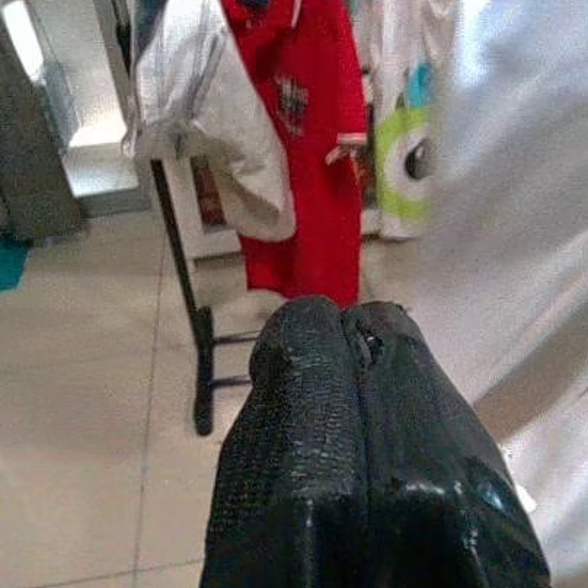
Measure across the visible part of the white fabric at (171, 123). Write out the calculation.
Actual size ≈ 21.0 cm
Edge pixels: (124, 144), (253, 88)
Size in the image = √((253 - 124)² + (144 - 88)²) = 141 px
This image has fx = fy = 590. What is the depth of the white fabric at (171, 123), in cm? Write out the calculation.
Distance from the camera = focal length · actual size / size in the image = 590 · 21.0 / 141 = 87.9 cm
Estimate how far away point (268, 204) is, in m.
0.937
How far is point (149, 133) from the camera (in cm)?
85.1
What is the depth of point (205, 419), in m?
1.118
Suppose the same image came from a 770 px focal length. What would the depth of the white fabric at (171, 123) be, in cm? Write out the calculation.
Distance from the camera = focal length · actual size / size in the image = 770 · 21.0 / 141 = 114.7 cm
